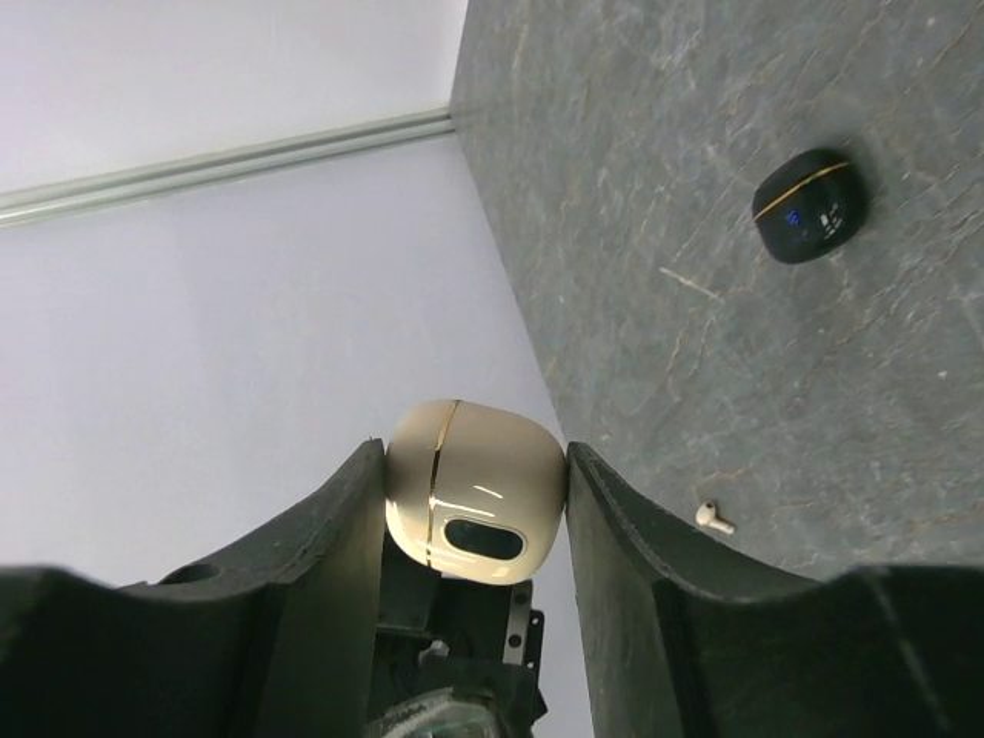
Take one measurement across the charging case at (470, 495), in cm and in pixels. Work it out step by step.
True span ≈ 4.4 cm
Edge pixels: (451, 573), (493, 409)
Apparent span = sqrt((493 - 451)^2 + (573 - 409)^2) = 169 px
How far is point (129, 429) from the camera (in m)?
0.732
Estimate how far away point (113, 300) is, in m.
0.758
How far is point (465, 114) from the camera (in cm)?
74.8
